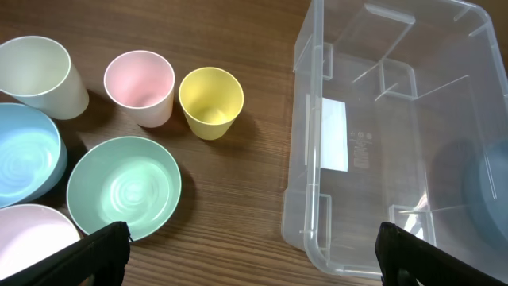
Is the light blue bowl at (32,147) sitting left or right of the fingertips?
left

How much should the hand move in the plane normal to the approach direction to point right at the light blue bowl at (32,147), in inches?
left by 10.9 inches, down by 2.8 inches

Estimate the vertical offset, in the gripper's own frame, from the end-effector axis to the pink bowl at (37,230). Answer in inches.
down by 5.7 inches

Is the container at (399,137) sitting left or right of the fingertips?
right

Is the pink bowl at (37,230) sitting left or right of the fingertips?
left

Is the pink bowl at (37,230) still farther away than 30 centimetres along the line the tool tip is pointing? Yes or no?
no

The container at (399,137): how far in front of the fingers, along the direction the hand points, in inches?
12.8 inches

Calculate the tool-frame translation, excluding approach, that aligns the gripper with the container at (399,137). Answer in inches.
right by 9.7 inches, down by 4.3 inches

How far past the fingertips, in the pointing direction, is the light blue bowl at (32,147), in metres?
0.213 metres

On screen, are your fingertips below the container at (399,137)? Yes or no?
yes

